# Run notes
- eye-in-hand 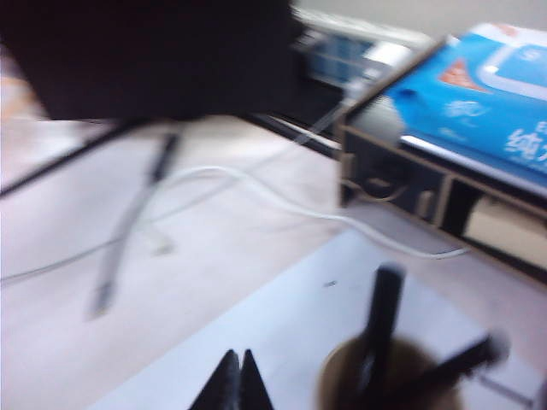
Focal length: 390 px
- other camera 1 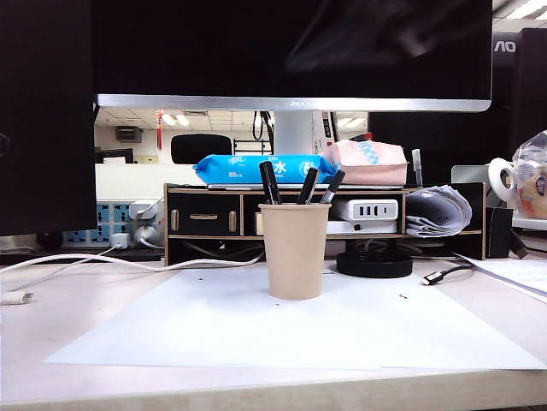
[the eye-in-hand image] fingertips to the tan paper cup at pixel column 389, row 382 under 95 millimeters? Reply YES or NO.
NO.
